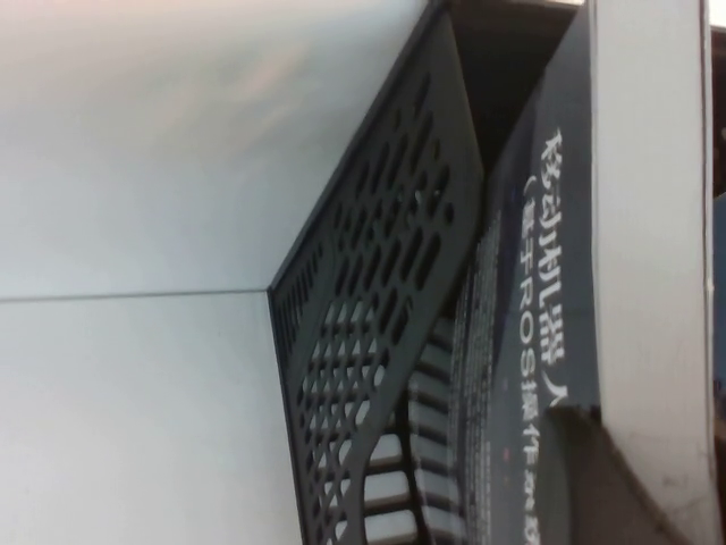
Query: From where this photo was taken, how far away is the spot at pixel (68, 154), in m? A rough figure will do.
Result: 0.30 m
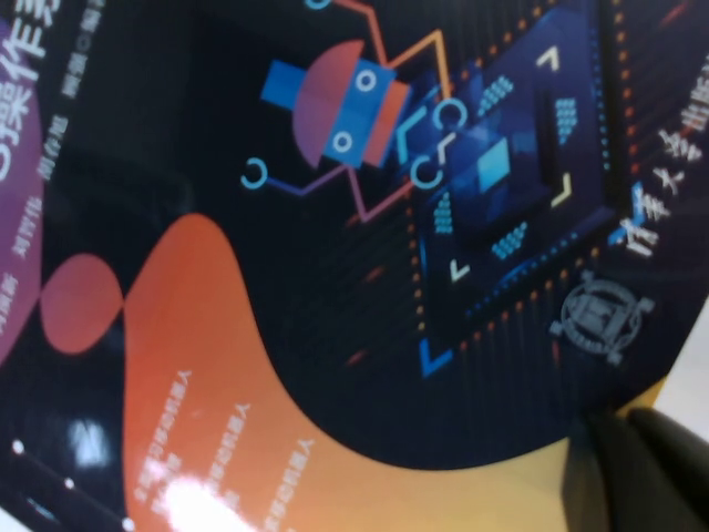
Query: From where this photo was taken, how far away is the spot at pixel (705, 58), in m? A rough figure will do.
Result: 0.12 m
